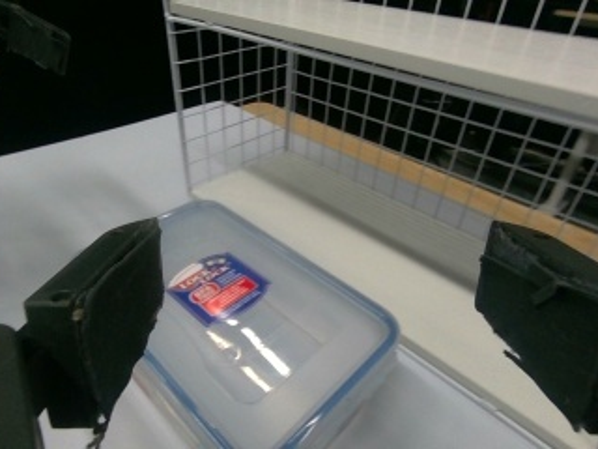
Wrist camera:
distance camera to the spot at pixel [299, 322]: 231 mm.
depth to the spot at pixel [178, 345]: 211 mm.
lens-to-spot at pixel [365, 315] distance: 241 mm.
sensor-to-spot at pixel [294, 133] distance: 612 mm.
